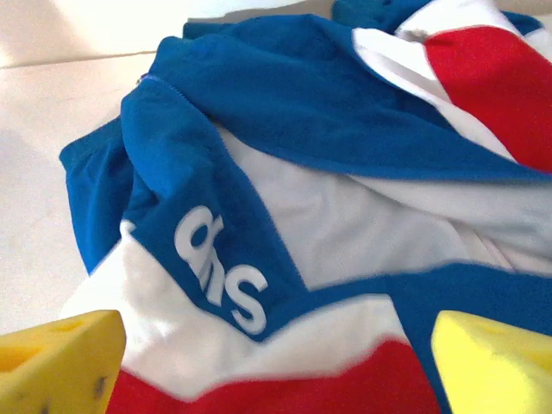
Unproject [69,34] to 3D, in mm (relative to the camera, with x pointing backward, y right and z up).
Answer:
(-415, -254, 214)

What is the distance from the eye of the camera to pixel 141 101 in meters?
0.301

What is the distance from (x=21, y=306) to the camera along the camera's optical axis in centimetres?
27.9

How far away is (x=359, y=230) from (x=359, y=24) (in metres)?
0.195

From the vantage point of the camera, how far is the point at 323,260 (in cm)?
24.9

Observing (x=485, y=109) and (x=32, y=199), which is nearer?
(x=485, y=109)

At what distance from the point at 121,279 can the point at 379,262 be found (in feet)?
0.557

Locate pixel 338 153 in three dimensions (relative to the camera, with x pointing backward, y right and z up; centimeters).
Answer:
(-27.5, 5.2, 4.4)

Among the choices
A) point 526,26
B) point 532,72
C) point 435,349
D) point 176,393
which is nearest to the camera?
point 435,349

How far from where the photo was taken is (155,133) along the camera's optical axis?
255 millimetres

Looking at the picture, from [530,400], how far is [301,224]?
0.694 feet

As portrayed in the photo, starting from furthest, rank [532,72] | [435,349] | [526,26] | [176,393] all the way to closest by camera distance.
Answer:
[526,26], [532,72], [176,393], [435,349]

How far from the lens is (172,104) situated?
29.8cm

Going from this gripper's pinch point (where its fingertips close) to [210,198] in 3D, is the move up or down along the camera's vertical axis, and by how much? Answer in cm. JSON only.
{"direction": "up", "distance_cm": 3.9}

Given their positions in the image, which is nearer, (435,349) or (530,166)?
(435,349)

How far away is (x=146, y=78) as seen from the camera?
1.081 ft

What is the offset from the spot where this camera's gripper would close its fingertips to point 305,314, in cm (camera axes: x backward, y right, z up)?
(-10.1, 1.7, -2.8)

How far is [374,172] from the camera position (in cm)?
25.6

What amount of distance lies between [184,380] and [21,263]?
0.224m

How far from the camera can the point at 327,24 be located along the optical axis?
12.04 inches

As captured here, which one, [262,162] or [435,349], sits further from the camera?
[262,162]

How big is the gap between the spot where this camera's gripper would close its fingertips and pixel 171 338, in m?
0.104

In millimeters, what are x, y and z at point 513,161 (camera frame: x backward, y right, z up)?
(-217, 155, 29)

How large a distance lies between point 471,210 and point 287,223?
0.135 meters

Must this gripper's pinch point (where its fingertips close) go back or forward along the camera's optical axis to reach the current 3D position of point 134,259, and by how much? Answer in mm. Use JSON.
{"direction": "forward", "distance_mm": 85}

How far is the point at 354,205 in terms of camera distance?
26.9cm

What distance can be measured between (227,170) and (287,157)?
5.6 centimetres
